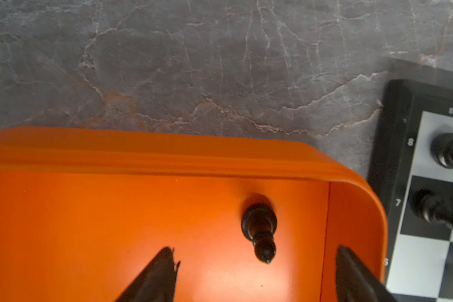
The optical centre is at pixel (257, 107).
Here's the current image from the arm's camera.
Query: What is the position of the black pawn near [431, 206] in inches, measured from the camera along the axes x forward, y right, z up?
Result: [5.3, 3.6, -1.8]
